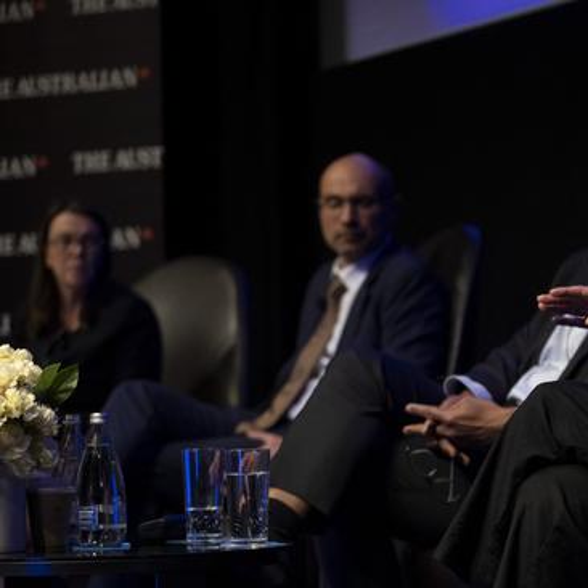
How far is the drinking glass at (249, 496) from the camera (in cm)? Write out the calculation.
Endpoints: (246, 448), (246, 545)
Physical size ~ 16.6 cm
Size in pixels = 545 - 448 = 97 px
Focal length ~ 3330 px
Distance = focal length * physical size / size in pixels = 3330 * 16.6 / 97 = 569.9 cm
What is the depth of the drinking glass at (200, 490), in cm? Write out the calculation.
Endpoints: (200, 446), (204, 546)
Physical size ~ 17.2 cm
Size in pixels = sqrt((204 - 200)**2 + (546 - 446)**2) = 100 px
Distance = focal length * physical size / size in pixels = 3330 * 17.2 / 100 = 572.8 cm
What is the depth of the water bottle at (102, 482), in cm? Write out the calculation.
Endpoints: (95, 412), (104, 551)
Physical size ~ 24.0 cm
Size in pixels = sqrt((104 - 95)**2 + (551 - 412)**2) = 139 px
Distance = focal length * physical size / size in pixels = 3330 * 24.0 / 139 = 575.0 cm
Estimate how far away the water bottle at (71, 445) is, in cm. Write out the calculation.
Endpoints: (75, 414), (64, 485)
Physical size ~ 12.7 cm
Size in pixels = sqrt((75 - 64)**2 + (485 - 414)**2) = 72 px
Distance = focal length * physical size / size in pixels = 3330 * 12.7 / 72 = 587.4 cm
